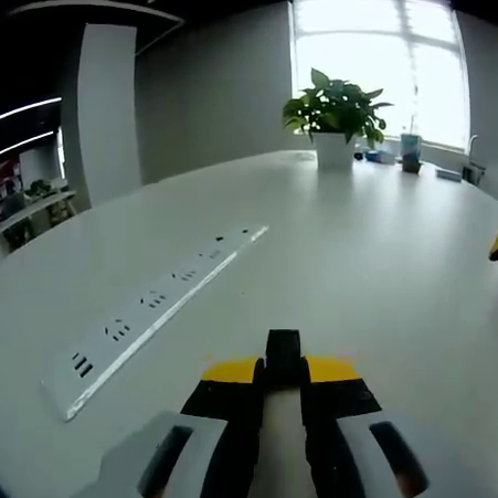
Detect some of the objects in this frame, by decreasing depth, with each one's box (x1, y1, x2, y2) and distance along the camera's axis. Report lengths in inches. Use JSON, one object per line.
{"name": "small blue object", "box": [436, 168, 462, 182], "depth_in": 28.9}
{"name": "green potted plant", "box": [283, 68, 392, 168], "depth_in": 24.3}
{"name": "white power strip", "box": [42, 226, 267, 422], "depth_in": 8.4}

